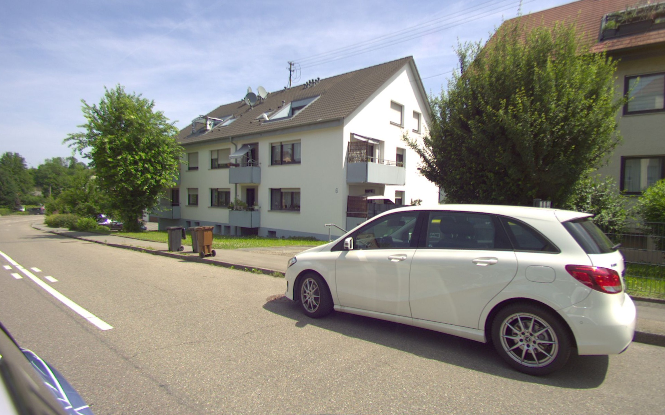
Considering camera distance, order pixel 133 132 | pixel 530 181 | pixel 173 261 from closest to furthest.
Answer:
pixel 530 181 → pixel 173 261 → pixel 133 132

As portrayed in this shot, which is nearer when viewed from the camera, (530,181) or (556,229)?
(556,229)

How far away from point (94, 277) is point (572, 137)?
445 inches

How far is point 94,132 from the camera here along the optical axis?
23031mm

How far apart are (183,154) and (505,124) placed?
80.9 ft

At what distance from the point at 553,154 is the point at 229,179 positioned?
18282mm

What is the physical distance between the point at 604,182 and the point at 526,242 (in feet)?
24.1

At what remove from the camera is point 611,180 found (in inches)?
347

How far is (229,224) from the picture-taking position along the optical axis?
21892mm

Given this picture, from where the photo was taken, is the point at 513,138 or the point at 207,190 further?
the point at 207,190

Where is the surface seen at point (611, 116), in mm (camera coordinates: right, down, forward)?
(5676, -1760, 6913)

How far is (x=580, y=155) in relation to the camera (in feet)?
23.1

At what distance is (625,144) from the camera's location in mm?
7226

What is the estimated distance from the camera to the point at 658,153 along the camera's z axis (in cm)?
1110

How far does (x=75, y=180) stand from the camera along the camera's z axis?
2737 cm

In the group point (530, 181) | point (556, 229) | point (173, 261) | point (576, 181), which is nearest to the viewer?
point (556, 229)

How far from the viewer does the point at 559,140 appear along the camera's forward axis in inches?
284

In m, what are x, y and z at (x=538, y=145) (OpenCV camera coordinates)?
(4.24, -1.19, 6.95)

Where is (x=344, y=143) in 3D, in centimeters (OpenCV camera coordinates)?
(85, -303, 1719)

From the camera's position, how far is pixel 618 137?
23.9ft

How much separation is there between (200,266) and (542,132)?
943cm

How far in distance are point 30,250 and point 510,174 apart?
787 inches

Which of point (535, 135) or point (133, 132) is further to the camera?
point (133, 132)
